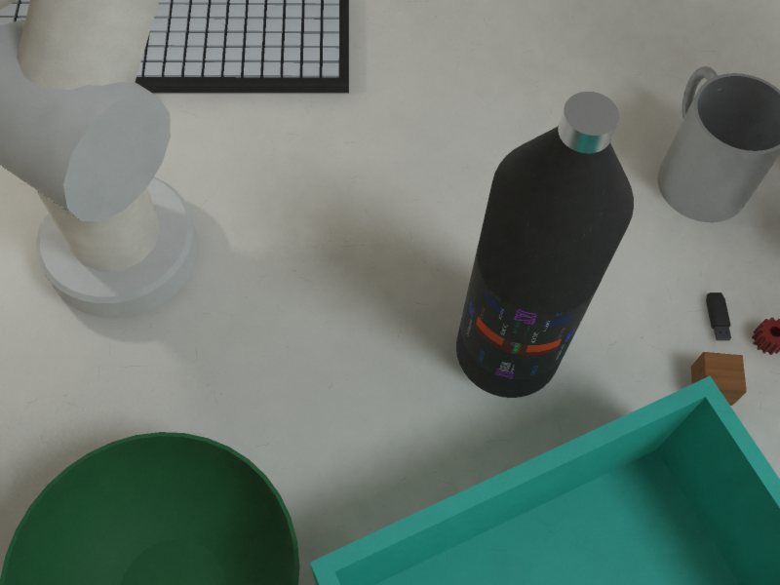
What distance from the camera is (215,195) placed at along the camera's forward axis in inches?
32.41

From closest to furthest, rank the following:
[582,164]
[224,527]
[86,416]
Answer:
[582,164] < [224,527] < [86,416]

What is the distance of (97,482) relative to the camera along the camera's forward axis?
647 millimetres

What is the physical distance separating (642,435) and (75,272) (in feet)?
1.528

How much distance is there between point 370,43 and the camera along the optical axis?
2.999 ft

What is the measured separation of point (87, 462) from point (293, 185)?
32.2 centimetres

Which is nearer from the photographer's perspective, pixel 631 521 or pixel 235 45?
pixel 631 521

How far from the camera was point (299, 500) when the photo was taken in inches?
27.36

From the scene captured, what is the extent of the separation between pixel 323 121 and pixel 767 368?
1.506 ft

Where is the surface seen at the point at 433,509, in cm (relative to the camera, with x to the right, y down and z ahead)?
(2.8, 13.9, 57.4)

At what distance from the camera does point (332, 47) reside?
0.891 metres

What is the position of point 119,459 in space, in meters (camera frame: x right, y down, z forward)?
(-0.194, 0.120, 0.645)

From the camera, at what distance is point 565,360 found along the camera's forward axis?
2.482 feet

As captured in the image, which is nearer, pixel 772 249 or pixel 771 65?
pixel 772 249

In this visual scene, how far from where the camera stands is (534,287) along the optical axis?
57.2 cm

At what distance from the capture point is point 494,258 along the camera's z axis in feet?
1.900

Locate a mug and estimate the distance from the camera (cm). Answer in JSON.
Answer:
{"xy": [711, 165], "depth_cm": 75.9}

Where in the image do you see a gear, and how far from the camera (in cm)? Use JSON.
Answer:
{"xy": [767, 336], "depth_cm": 75.2}

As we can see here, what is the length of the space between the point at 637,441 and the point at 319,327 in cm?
27.7
